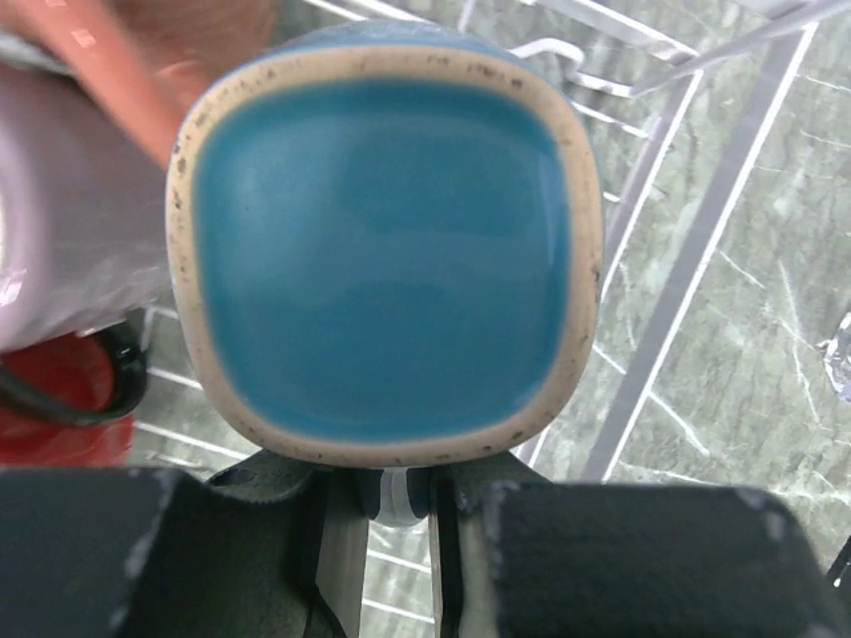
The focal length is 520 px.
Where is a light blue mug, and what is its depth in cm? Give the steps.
Location: (386, 222)
Endpoints: (169, 243), (600, 243)
Span in the image = 600 - 169 = 431 px
Actual span ≈ 5.0 cm
Depth = focal length * actual span / span in the image = 520 * 5.0 / 431 = 6.0 cm
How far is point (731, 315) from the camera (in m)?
0.264
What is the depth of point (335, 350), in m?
0.066
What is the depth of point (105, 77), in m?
0.115
